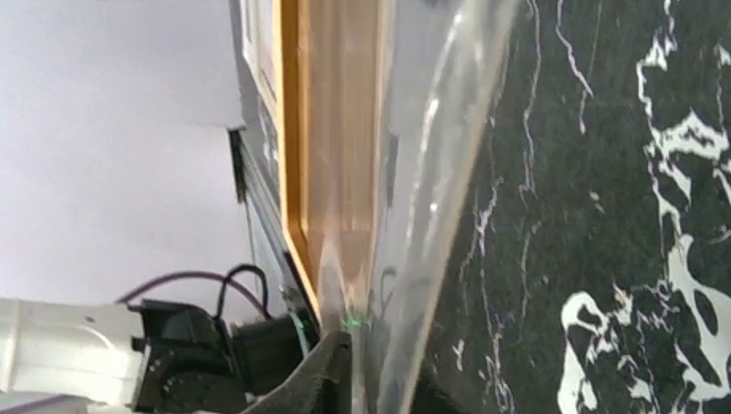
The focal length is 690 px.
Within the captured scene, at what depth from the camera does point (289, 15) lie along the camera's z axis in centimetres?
34.8

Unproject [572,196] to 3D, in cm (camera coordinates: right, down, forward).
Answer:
(5.6, -0.3, 18.4)

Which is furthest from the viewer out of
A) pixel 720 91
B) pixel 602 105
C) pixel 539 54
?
pixel 539 54

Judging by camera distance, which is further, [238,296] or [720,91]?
[238,296]

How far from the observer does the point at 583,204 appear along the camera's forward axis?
0.179 metres

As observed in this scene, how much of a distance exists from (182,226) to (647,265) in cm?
74.6

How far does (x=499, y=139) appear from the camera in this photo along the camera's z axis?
21.8 centimetres

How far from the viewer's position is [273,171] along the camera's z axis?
2.035 ft

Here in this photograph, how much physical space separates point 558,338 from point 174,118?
0.648m

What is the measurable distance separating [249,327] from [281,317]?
2.9 cm

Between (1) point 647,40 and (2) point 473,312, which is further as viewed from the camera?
(2) point 473,312

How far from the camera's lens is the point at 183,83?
2.499 ft

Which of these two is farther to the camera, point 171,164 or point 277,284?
point 171,164

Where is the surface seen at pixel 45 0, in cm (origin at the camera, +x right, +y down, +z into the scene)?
(-30.2, -19.3, 68.2)

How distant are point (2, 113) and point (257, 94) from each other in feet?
0.955

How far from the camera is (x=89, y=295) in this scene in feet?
2.811

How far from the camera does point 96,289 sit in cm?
85.3

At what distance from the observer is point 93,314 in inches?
19.83

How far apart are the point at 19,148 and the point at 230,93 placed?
225 millimetres

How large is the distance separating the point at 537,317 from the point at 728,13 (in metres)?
0.112

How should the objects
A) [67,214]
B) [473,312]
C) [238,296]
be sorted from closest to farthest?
[473,312] < [67,214] < [238,296]

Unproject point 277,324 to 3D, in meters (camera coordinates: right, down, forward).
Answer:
(-0.071, 0.097, 0.566)

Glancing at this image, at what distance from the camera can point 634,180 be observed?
158 mm
